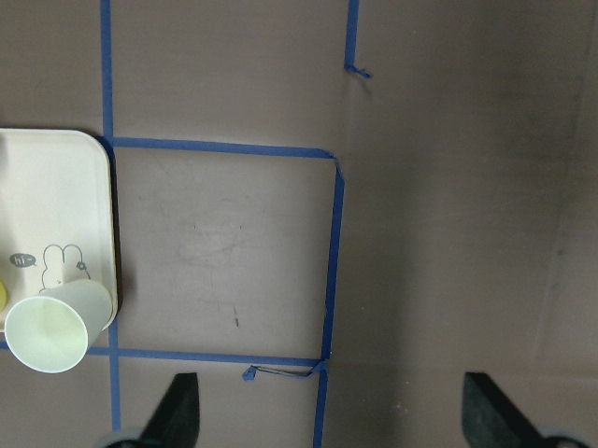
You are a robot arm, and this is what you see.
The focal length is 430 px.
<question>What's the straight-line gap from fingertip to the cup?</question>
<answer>40.2 cm</answer>
